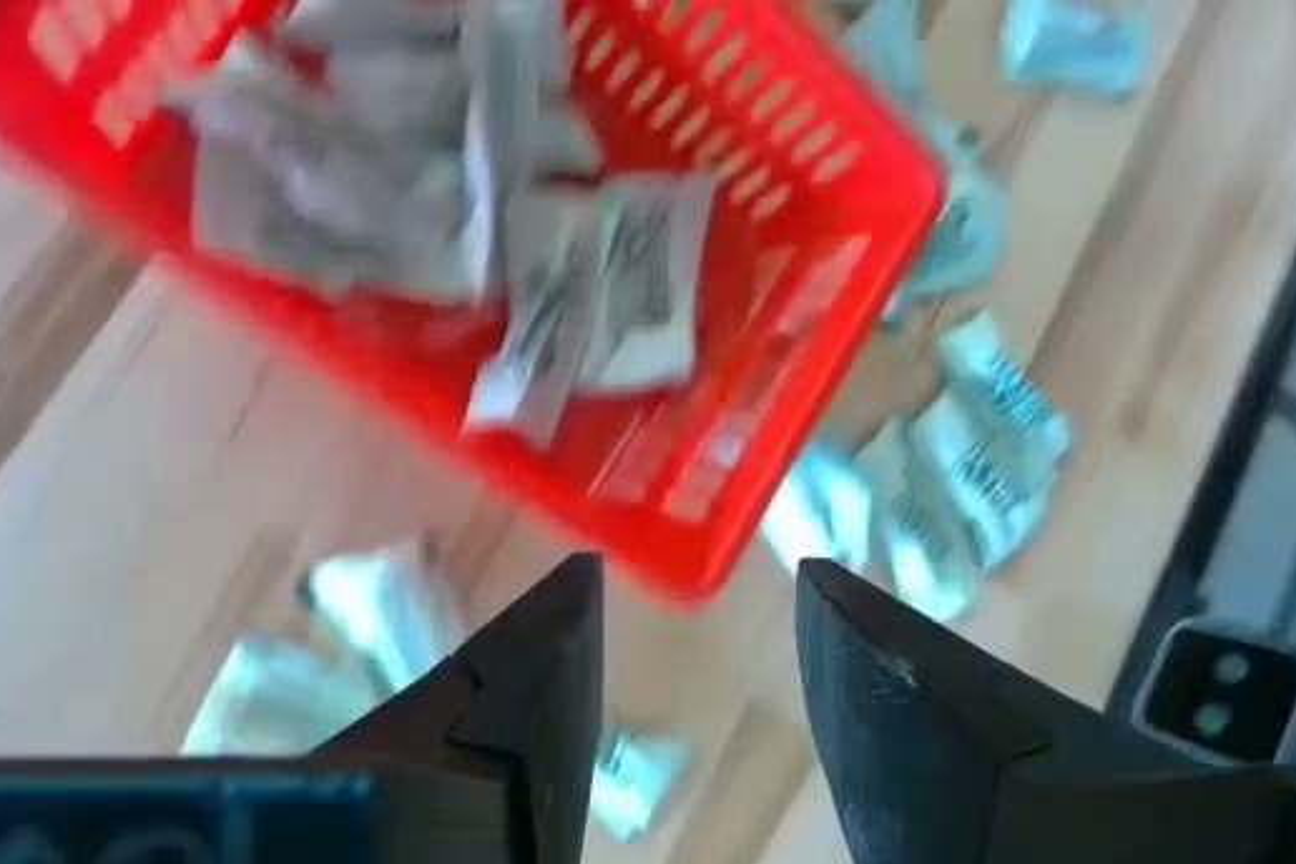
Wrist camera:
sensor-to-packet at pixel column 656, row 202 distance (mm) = 212
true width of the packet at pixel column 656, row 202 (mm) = 26
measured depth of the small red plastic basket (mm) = 188
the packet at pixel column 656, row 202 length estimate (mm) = 57
